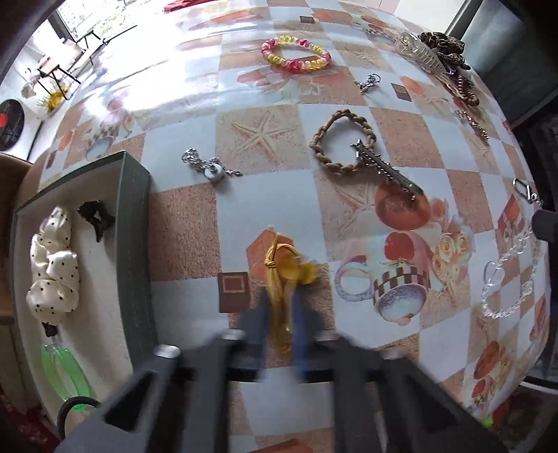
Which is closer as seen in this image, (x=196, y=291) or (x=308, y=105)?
(x=196, y=291)

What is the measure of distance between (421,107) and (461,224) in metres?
0.130

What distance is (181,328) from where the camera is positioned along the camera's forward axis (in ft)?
0.398

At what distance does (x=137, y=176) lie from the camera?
0.388ft

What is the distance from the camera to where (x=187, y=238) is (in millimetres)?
131

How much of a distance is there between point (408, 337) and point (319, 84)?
22.2cm

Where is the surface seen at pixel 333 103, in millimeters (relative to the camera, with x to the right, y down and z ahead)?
(45, -115, 154)

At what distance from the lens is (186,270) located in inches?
5.04

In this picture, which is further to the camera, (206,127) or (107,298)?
(206,127)

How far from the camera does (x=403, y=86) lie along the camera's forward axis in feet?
0.545

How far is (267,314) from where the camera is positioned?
99 millimetres

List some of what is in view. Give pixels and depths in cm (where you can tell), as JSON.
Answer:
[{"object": "white dotted scrunchie", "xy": [52, 265]}, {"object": "braided brown bracelet", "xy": [344, 139]}, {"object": "silver hair clip", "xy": [387, 173], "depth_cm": 13.5}, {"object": "dark clip", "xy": [96, 218], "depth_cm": 11.1}, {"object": "small silver charm", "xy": [209, 167], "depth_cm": 13.3}, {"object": "pink-yellow bead bracelet", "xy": [296, 54]}]

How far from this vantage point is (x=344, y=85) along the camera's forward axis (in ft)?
0.522

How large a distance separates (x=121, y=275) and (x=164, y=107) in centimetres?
15.3

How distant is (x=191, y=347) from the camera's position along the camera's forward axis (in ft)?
0.391

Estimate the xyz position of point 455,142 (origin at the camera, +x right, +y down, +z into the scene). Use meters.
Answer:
(0.186, -0.103, 0.157)

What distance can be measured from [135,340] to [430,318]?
0.201 meters
